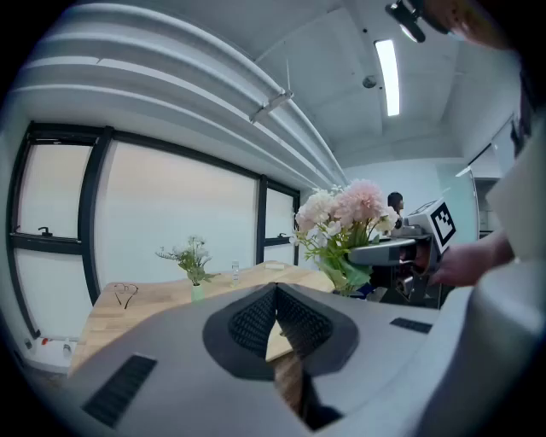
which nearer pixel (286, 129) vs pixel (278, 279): pixel (278, 279)
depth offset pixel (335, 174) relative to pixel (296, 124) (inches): 44.2
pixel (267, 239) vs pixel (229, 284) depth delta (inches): 38.3
